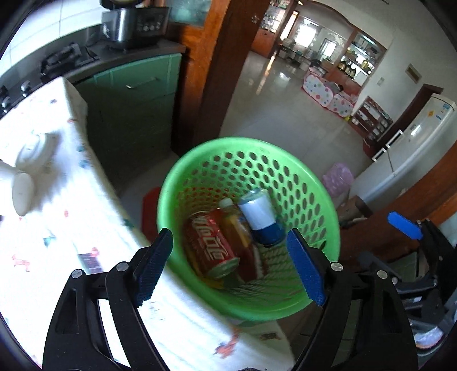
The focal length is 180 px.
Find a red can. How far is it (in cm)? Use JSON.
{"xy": [216, 259], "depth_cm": 26.2}
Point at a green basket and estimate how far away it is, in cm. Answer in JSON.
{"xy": [221, 168], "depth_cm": 30.3}
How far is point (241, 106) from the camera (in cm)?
179.1
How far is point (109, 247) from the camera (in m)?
0.127
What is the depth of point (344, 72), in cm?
286.0
